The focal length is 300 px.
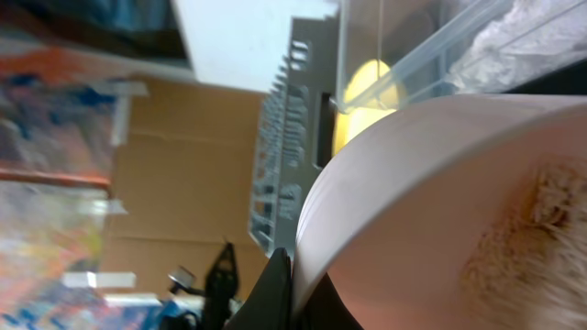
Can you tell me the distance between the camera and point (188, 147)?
1.11 metres

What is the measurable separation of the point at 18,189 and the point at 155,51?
65.7 centimetres

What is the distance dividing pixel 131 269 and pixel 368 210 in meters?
1.20

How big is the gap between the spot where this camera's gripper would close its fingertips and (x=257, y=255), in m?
1.09

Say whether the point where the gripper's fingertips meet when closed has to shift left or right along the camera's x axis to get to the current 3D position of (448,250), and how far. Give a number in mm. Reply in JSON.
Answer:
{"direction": "right", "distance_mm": 70}

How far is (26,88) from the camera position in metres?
1.02

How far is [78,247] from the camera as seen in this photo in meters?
1.02

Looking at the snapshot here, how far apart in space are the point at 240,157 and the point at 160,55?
0.46 metres

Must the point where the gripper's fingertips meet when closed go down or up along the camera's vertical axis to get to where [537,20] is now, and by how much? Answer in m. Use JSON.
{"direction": "up", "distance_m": 0.117}

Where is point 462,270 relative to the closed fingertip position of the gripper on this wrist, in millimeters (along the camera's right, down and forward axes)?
(78, 13, 38)

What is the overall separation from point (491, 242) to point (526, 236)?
0.01 m

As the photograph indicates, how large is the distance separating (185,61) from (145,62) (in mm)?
156

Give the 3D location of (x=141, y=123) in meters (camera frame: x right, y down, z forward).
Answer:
(-0.548, -0.148, 1.089)

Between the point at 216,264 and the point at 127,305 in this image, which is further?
the point at 127,305

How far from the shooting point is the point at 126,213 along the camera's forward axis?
1.06 meters

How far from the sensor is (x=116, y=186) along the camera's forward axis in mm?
1058

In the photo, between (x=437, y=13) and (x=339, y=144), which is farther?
(x=339, y=144)

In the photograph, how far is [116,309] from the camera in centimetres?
103.2

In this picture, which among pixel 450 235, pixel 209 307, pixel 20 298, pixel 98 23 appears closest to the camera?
pixel 450 235

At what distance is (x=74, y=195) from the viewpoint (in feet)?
3.38

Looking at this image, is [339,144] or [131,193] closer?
[339,144]

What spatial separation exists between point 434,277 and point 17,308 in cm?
135.9

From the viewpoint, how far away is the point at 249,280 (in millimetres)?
1120

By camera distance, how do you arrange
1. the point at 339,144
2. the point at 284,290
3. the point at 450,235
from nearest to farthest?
the point at 284,290 → the point at 450,235 → the point at 339,144

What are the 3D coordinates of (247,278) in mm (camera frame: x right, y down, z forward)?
(-165, 432, 1120)

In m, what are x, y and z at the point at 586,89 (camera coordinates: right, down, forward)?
(0.141, -0.036, 0.141)

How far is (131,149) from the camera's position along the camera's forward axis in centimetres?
107.5
